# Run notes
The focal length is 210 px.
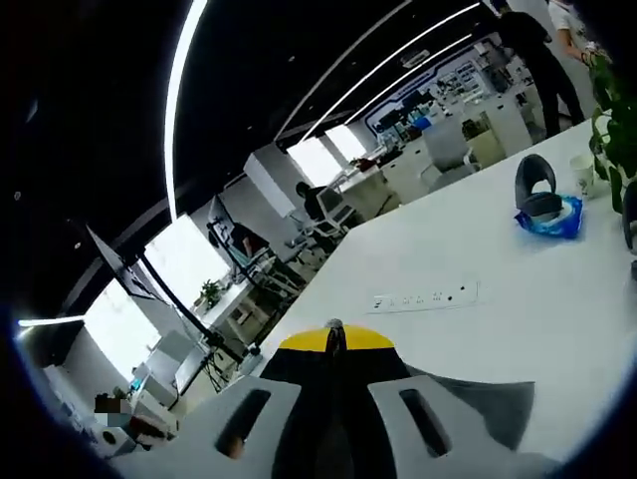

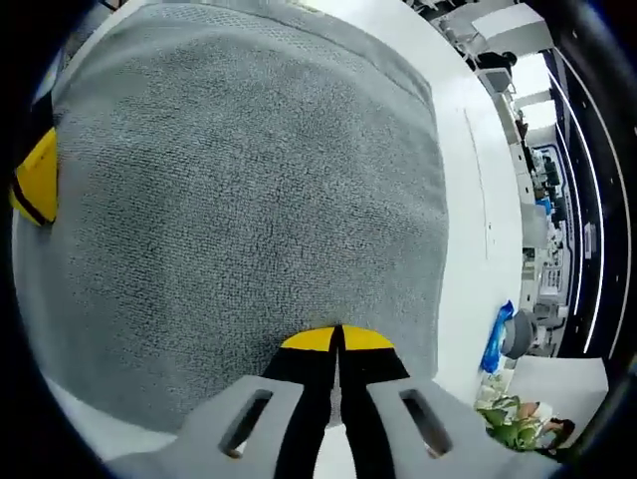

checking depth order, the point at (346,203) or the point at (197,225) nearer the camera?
the point at (197,225)

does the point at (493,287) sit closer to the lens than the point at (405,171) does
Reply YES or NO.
NO

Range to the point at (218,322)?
0.09 meters

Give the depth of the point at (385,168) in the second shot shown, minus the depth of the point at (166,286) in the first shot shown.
-0.60 meters

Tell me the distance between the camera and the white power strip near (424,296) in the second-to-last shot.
0.42 meters

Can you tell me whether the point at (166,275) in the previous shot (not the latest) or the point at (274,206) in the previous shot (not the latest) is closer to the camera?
the point at (166,275) in the previous shot (not the latest)

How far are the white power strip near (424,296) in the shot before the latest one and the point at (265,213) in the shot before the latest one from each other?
4.77 meters

